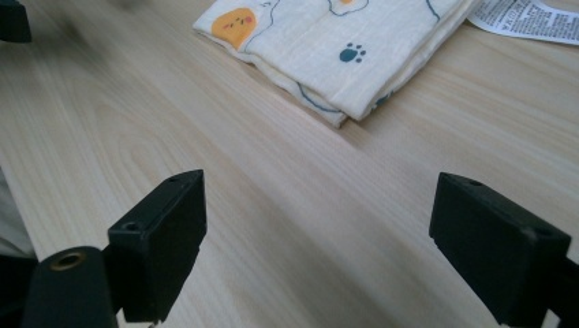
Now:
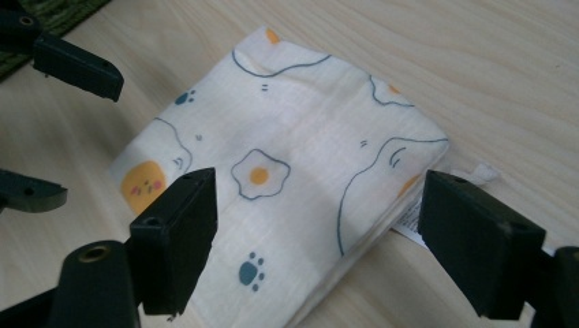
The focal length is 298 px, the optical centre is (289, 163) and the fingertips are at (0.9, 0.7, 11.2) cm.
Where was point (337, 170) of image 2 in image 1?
out of view
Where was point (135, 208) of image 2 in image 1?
[230, 36]
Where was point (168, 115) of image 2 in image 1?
out of view
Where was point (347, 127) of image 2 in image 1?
out of view
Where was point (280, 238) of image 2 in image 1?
[374, 28]
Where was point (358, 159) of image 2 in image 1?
out of view
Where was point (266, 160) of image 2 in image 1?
out of view
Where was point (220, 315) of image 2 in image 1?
[328, 81]
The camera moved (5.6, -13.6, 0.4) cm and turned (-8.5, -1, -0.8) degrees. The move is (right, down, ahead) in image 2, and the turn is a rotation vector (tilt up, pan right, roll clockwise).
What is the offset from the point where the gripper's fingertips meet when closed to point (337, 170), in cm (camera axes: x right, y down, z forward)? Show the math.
Same point in image 1: out of view, so can't triangulate
Depth ≈ 15.4 cm
Right of the camera = (x − centre x) × depth ÷ focal length = (337 − 289) × 15.4 ÷ 298 = 2.5 cm
Down from the camera = (y − centre y) × depth ÷ focal length = (170 − 163) × 15.4 ÷ 298 = 0.4 cm
Offset = (right, down, depth) − fingertips = (2.5, 0.4, 15.4) − (0.9, 0.7, 11.2) = (1.6, -0.3, 4.2) cm
If I closed now, would that point be between the fingertips? no
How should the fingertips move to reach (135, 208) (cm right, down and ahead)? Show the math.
Same point in image 1: (230, 36)
Lens distortion: small
Corrected for the turn = (230, 36) rotated by (8.5, 1, 0.8) degrees = (233, -21)
Disparity in y = -21 − 208 = -229 px
Pixels from centre = -21 − 163 = -184 px
Depth = (focal length × move down − pixels from centre × move ahead) ÷ disparity = (298 × (-13.6) − (-184) × 0.4) ÷ (-229) = (-4052.8 − (-73.6)) ÷ (-229) = -3979.2 ÷ (-229) = 17.4 cm
Right of the camera = (x − centre x) × depth ÷ focal length = (135 − 289) × 17.4 ÷ 298 = -9.0 cm
Down from the camera = (y − centre y) × depth ÷ focal length = (208 − 163) × 17.4 ÷ 298 = 2.6 cm
Offset = (right, down, depth) − fingertips = (-9.0, 2.6, 17.4) − (0.9, 0.7, 11.2) = (-9.9, 1.9, 6.2) cm
If I closed now, would that point be between the fingertips? no
